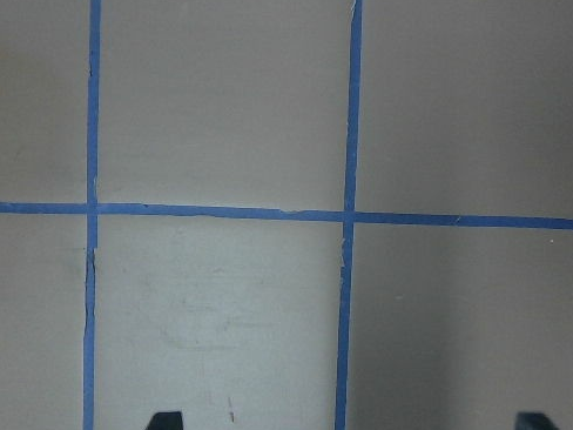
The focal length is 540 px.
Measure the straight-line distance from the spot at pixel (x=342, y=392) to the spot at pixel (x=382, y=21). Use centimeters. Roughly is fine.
It comes to 35 cm.
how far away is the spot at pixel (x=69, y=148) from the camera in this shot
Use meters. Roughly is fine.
The camera is 0.52 m from the spot at pixel (x=69, y=148).
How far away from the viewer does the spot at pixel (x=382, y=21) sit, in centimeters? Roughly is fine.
I'd say 50 cm.
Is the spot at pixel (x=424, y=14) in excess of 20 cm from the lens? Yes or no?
Yes
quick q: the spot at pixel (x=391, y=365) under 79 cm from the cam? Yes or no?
Yes
